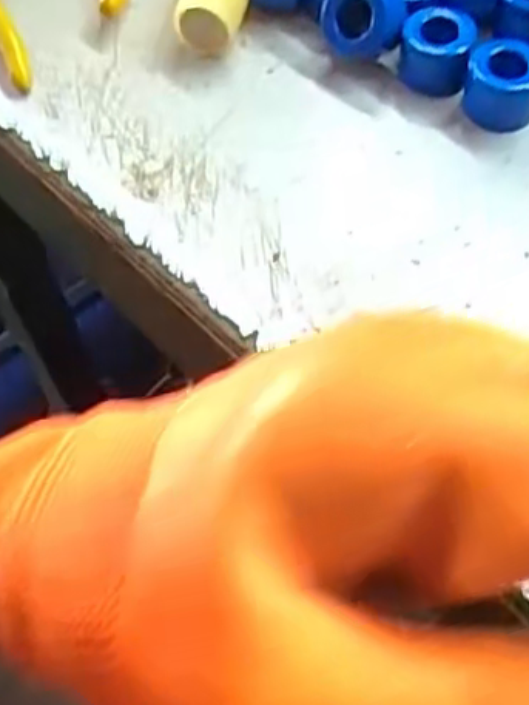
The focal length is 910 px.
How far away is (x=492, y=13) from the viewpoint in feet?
1.18

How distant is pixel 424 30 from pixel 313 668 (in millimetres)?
281

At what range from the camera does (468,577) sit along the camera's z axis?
0.13m

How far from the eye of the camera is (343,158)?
1.082ft

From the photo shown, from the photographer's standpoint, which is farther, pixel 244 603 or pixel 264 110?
pixel 264 110

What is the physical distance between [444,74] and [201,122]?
93mm

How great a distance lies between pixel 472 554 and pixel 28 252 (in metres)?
0.43

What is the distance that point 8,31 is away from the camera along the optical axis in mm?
373

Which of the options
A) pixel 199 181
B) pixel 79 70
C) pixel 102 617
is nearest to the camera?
pixel 102 617

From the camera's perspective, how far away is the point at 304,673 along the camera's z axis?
0.13 meters

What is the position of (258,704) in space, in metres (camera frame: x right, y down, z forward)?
(-0.001, 0.052, 0.130)

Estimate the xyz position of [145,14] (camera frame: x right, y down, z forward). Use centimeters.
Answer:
(-4.6, -13.2, 37.0)

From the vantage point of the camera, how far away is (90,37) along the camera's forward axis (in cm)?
37.7

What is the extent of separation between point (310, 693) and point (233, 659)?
0.01 meters

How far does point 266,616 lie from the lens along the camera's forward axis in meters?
0.13

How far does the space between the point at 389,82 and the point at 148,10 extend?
9.8 cm

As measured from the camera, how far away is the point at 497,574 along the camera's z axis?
132mm

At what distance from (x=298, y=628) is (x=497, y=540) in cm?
3.3

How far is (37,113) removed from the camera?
0.35 metres

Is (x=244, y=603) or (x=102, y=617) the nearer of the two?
(x=244, y=603)

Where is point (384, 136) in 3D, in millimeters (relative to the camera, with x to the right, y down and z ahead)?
(44, -79, 340)

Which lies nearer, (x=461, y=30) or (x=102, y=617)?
(x=102, y=617)

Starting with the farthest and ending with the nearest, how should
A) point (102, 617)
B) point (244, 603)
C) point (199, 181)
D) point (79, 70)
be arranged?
point (79, 70), point (199, 181), point (102, 617), point (244, 603)
